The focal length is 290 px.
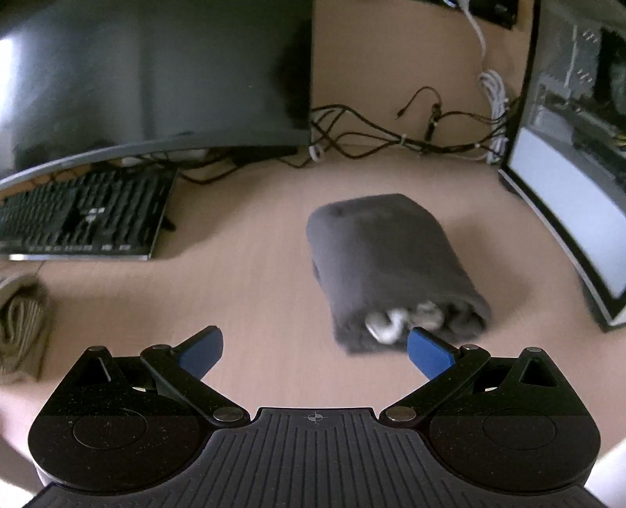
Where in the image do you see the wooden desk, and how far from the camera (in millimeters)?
[254, 281], 281 millimeters

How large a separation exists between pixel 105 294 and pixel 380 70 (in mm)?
514

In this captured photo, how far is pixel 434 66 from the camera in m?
0.40

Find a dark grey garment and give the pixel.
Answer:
(395, 266)

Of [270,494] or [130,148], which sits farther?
[130,148]

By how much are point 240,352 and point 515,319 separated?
0.27 metres

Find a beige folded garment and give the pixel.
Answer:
(22, 324)

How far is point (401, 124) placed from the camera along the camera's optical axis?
480mm

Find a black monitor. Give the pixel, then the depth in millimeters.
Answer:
(149, 78), 251 millimeters

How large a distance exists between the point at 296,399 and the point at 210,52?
1.101 feet

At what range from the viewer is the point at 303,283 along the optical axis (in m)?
0.28

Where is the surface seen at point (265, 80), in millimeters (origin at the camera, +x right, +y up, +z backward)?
(-50, 182, -263)

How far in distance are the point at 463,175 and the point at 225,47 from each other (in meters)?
0.43

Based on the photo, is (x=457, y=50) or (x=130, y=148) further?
(x=457, y=50)

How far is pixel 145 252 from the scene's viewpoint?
0.939ft

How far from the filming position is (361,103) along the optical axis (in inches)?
18.08

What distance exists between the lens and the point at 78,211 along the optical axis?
299 mm

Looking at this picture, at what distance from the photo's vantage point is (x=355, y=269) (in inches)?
7.55

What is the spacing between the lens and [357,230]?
218 millimetres

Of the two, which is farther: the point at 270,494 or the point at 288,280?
the point at 288,280

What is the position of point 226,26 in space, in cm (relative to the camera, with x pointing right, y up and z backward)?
(-8.9, 23.5, -22.2)
